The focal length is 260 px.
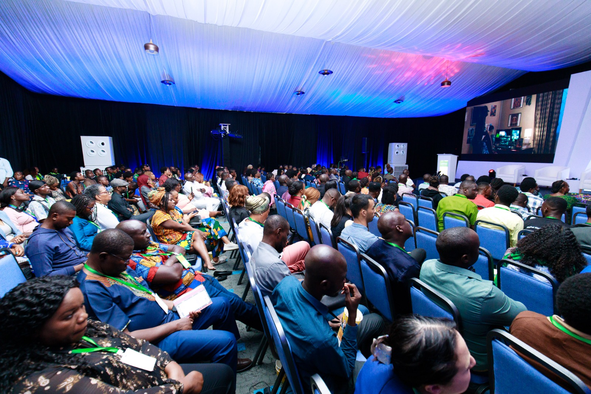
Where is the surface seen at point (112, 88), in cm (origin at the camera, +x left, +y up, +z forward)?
(683, 404, 963)

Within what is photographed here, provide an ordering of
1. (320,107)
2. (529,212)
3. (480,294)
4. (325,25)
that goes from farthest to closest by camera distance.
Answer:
(320,107) > (325,25) > (529,212) > (480,294)

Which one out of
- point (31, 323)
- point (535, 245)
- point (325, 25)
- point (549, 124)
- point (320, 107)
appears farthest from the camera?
point (320, 107)

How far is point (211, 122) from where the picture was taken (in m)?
13.6

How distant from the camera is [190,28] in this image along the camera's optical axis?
6.58 m

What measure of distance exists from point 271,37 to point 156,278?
7.40m

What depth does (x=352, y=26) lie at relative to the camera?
527 centimetres

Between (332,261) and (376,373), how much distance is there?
0.50 m

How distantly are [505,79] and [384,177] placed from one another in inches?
287

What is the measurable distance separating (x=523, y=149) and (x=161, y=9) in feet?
40.4

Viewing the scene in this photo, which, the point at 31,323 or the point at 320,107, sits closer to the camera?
the point at 31,323

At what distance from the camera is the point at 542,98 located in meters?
9.19

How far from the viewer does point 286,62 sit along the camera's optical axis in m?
8.60

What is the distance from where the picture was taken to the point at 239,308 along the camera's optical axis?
226 cm

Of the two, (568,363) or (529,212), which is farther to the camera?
(529,212)

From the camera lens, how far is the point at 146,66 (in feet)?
26.6

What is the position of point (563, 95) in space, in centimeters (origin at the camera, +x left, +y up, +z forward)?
(-890, 335, 858)

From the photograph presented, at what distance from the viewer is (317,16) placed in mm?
5000

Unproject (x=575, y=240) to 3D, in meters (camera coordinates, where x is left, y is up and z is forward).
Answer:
(-1.92, -0.30, 1.77)

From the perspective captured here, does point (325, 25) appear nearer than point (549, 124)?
Yes

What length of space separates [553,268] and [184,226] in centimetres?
349

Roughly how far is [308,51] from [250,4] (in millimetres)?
3755

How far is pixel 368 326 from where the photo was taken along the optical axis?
1851 millimetres
